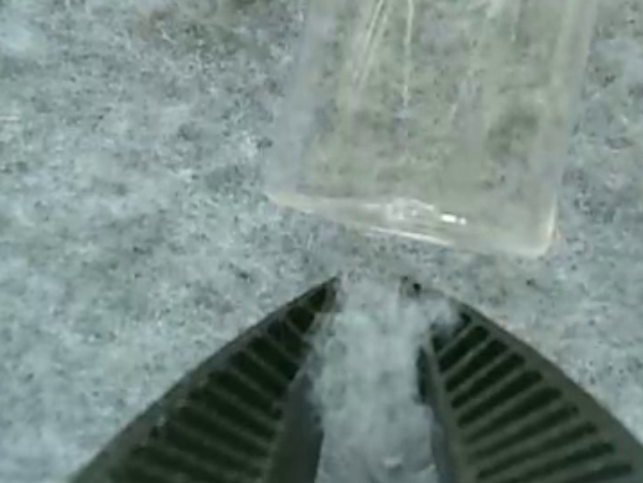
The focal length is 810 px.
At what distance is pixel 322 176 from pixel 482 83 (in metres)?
0.033

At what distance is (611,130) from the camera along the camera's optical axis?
0.448 feet

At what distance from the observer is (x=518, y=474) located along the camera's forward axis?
0.090m

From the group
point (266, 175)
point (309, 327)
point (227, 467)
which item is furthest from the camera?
point (266, 175)

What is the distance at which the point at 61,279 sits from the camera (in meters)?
0.146

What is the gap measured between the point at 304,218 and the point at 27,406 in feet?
0.186

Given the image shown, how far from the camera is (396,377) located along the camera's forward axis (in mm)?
123

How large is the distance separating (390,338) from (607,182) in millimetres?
48

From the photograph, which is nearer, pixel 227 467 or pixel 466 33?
pixel 227 467

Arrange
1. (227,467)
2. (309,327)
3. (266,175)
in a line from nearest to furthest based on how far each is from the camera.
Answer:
(227,467) → (309,327) → (266,175)

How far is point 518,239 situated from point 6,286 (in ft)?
0.292

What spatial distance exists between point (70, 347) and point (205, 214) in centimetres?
3.2

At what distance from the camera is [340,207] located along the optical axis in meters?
0.141

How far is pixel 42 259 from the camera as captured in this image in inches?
5.77

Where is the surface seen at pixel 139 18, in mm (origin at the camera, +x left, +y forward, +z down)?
(33, 146, -40)

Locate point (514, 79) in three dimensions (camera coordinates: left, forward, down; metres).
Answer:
(-0.034, 0.138, -0.028)

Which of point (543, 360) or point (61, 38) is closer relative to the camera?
point (543, 360)

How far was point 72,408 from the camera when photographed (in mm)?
145

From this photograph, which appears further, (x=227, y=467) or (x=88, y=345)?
(x=88, y=345)

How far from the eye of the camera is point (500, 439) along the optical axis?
0.097m

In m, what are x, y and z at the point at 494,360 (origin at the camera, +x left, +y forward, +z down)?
(-0.024, 0.112, 0.016)

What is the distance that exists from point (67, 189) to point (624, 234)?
0.319 feet

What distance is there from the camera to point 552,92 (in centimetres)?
13.8
